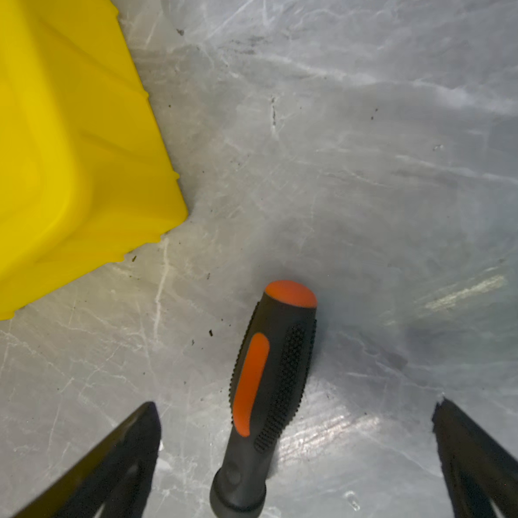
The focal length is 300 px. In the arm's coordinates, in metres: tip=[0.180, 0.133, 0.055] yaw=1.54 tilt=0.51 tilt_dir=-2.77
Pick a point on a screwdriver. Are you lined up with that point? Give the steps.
Screwdriver: at (273, 380)
Going straight down, the gripper lands at: (309, 380)
Error right in the picture ~ -0.013 m
Error up in the picture ~ 0.002 m
Picture right, in the arm's axes = (cos(yaw), sin(yaw)) = (cos(1.54), sin(1.54)) = (0.031, 1.000)
Picture up, in the arm's axes = (-sin(yaw), cos(yaw)) = (-1.000, 0.031)
Move = error right * picture right + error up * picture up = -0.013 * (0.031, 1.000) + 0.002 * (-1.000, 0.031) = (-0.002, -0.013) m
Target = tip + move = (0.180, 0.133) + (-0.002, -0.013) = (0.178, 0.120) m
Length of the move = sqrt((-0.002)**2 + (-0.013)**2) = 0.013 m
Lined up (within 0.02 m)? 0.013 < 0.02, so yes
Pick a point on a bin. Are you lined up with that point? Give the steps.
Bin: at (45, 248)
Going straight down, the gripper lands at: (309, 380)
Error right in the picture ~ -0.065 m
Error up in the picture ~ 0.051 m
Picture right, in the arm's axes = (cos(yaw), sin(yaw)) = (cos(1.54), sin(1.54)) = (0.031, 1.000)
Picture up, in the arm's axes = (-sin(yaw), cos(yaw)) = (-1.000, 0.031)
Move = error right * picture right + error up * picture up = -0.065 * (0.031, 1.000) + 0.051 * (-1.000, 0.031) = (-0.053, -0.063) m
Target = tip + move = (0.180, 0.133) + (-0.053, -0.063) = (0.127, 0.070) m
Length of the move = sqrt((-0.053)**2 + (-0.063)**2) = 0.082 m
Lined up (within 0.02 m)? 0.082 >= 0.02, so no
